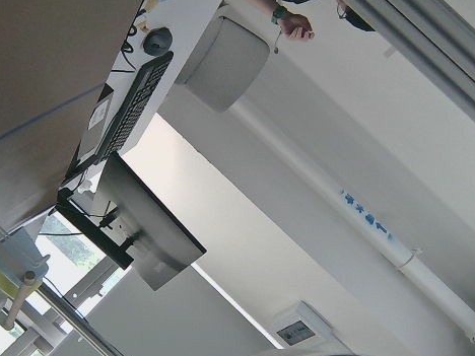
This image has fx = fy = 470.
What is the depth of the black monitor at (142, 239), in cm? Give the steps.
Actual size ≈ 30.8 cm
Opposite edges: (96, 191), (176, 274)
Size in pixels = √((176 − 96)² + (274 − 191)²) = 115 px
Distance from the camera = focal length × actual size / size in pixels = 470 × 30.8 / 115 = 125.9 cm
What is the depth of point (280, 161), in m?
2.642
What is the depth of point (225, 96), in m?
2.254
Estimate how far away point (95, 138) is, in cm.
115.8
